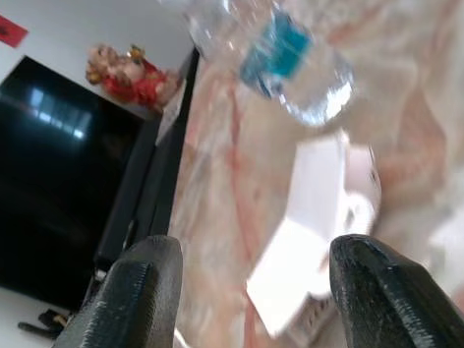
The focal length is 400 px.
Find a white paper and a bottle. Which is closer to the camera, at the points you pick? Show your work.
White paper: at (318, 245), depth ≈ 21.1 cm
Bottle: at (268, 48), depth ≈ 24.6 cm
Comparison: 21.1 < 24.6
Closer to the camera: white paper
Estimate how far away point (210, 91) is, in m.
0.634
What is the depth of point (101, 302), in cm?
6.5
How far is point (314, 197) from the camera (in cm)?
22.7
